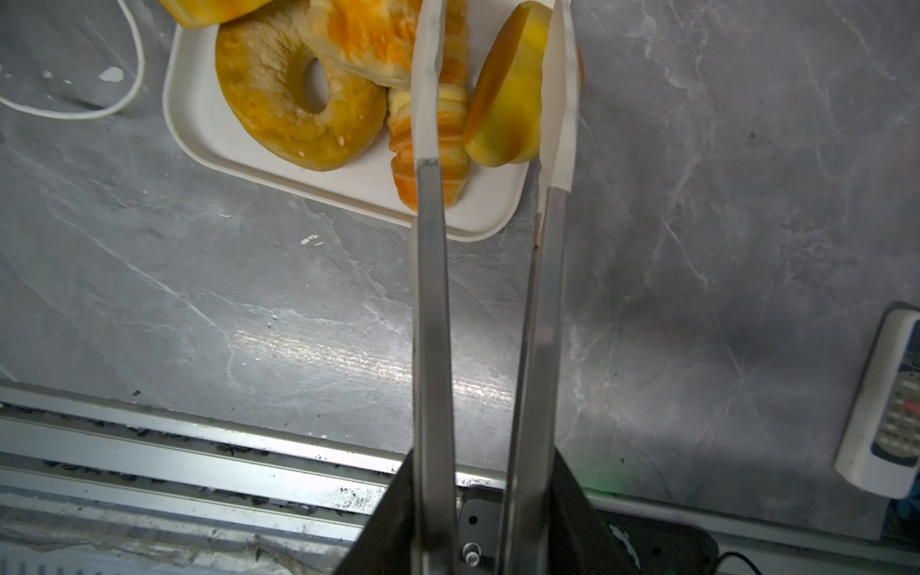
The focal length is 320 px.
1. Which way and how far, horizontally and vertically, to line the fingers up with the tray at 238,144?
left 152 millimeters, then up 67 millimeters
2. what's the forward distance to the round bun at 508,90 from the fingertips along the gripper's pointing direction
119 millimeters
3. State whether the round bun at 508,90 appears left or right of the gripper.
right
4. How much further along its pointing direction must the tool tip go to reach the level of the tray at 238,144?
159 millimeters
